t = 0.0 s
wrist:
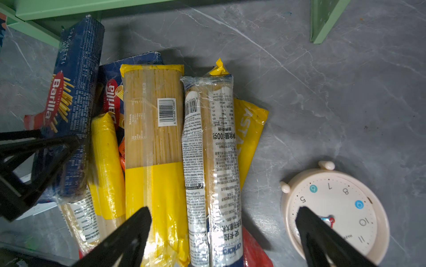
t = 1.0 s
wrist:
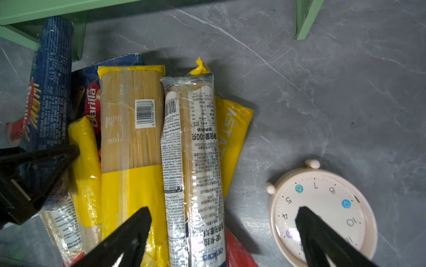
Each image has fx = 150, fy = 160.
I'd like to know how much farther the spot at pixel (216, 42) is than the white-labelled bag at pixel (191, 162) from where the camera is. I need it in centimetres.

10.7 centimeters.

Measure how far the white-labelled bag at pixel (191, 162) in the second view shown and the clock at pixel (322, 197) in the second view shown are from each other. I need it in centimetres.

17.8 centimeters.

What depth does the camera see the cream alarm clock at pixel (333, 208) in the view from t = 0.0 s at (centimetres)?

20.6 centimeters.

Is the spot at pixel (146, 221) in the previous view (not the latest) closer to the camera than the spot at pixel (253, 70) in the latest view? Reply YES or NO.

YES.

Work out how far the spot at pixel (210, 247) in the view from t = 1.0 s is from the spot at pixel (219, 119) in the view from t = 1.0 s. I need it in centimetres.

15.7 centimeters.

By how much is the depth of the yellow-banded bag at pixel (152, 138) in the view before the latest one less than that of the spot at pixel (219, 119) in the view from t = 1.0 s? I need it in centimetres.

4.5 centimeters.

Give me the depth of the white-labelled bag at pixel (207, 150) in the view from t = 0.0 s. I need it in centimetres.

19.5 centimeters.

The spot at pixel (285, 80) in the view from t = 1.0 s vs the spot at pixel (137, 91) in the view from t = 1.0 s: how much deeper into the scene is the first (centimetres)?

5.1 centimeters.

